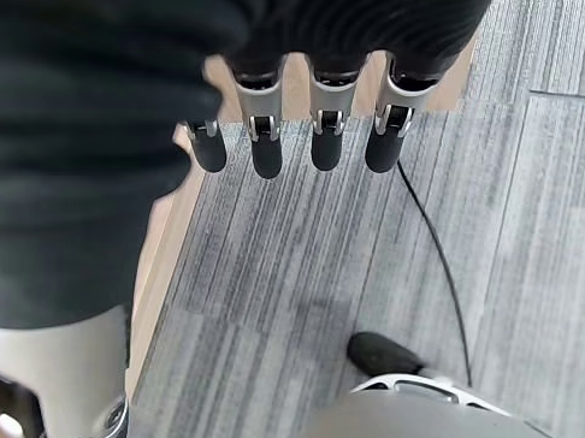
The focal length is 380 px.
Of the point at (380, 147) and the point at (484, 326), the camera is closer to the point at (380, 147).
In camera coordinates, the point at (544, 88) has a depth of 62 centimetres.
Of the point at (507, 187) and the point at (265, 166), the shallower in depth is the point at (265, 166).
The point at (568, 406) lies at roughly 51 centimetres from the camera.
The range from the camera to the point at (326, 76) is 14 centimetres.
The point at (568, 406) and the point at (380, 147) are 54 centimetres apart.
